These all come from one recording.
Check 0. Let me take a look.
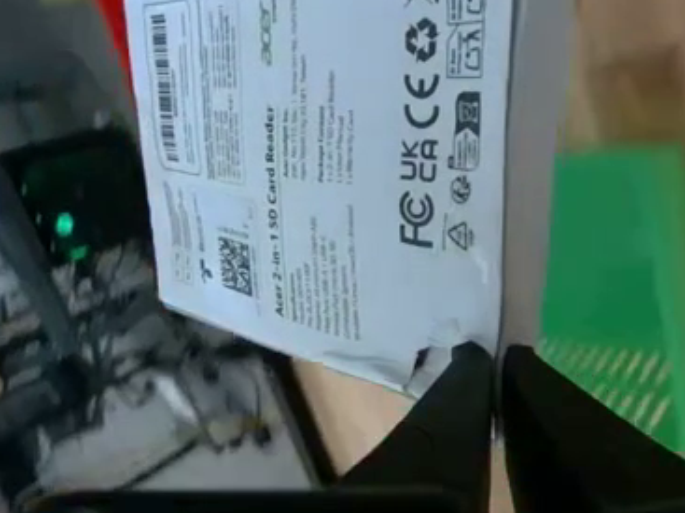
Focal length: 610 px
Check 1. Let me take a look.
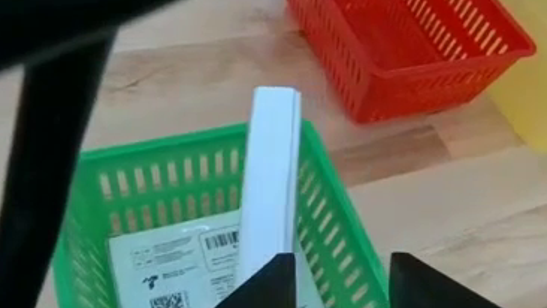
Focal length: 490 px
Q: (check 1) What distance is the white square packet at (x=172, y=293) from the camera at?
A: 19.0 centimetres
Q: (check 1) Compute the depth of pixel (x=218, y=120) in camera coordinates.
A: 29.1 centimetres
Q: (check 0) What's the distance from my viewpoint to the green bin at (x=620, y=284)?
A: 24.2 centimetres
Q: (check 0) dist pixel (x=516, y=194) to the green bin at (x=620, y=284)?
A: 17.2 centimetres
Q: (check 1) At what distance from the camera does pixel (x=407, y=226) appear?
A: 26.9 centimetres
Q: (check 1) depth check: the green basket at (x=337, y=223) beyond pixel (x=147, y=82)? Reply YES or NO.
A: NO
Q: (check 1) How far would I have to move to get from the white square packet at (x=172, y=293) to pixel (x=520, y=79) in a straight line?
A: 24.6 centimetres
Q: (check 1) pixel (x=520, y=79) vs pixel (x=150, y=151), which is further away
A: Pixel (x=520, y=79)
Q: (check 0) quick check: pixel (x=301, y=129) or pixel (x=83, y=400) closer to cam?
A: Pixel (x=301, y=129)
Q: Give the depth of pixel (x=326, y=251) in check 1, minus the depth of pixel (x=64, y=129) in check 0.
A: -269.6 centimetres
